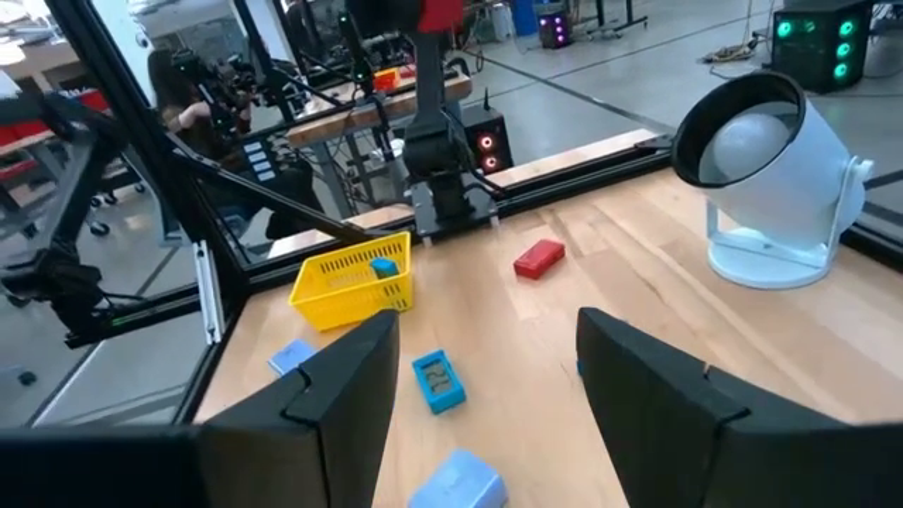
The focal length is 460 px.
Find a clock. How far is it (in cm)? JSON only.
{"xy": [438, 378], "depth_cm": 43.7}
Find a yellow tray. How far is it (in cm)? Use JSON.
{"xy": [340, 294], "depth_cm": 54.2}
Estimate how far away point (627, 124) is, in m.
3.154
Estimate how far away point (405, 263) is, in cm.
60.2
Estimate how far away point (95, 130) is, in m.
0.686
